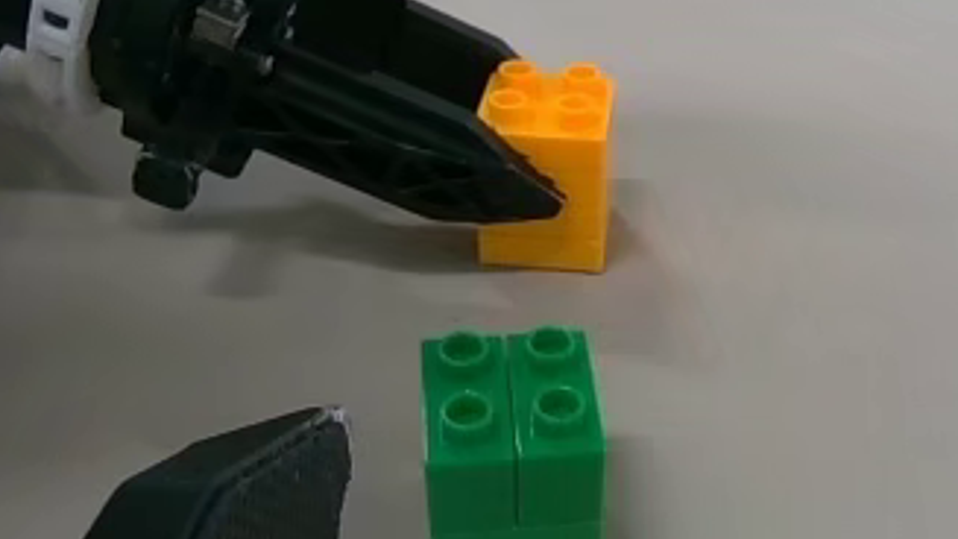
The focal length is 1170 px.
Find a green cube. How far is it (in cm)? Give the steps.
Pixel: (461, 364)
Endpoints: (463, 332), (473, 530)
Size in pixels = √((473 - 463)² + (530 - 332)²) = 198 px
Real size ≈ 3.5 cm
Depth = focal length × real size / size in pixels = 1170 × 3.5 / 198 = 20.7 cm
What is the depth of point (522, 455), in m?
0.192
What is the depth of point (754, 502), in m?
0.231
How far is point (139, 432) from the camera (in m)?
0.230
